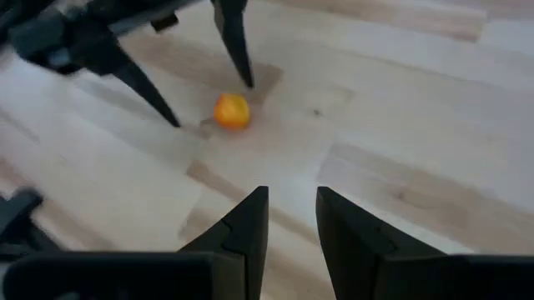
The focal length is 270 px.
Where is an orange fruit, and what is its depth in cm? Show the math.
Position in the image: (232, 112)
Edge pixels: (232, 93), (232, 129)
Size in pixels = 129 − 93 = 36 px
Actual size ≈ 3.0 cm
Distance from the camera = focal length × actual size / size in pixels = 270 × 3.0 / 36 = 22.5 cm
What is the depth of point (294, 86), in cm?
25.3
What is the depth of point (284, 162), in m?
0.219
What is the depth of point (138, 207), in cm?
22.3
